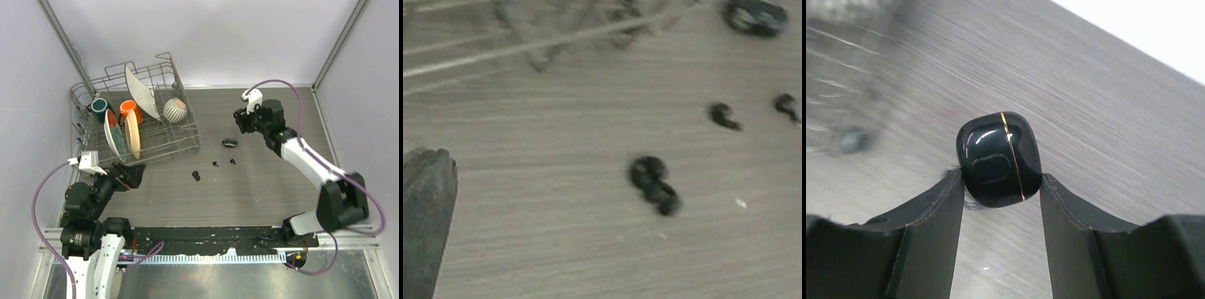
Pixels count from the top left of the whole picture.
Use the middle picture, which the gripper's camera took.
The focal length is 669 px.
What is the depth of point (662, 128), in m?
0.50
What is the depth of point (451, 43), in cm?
43.7
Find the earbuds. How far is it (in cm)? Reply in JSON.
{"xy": [654, 182], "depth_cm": 47.0}
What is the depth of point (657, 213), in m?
0.47
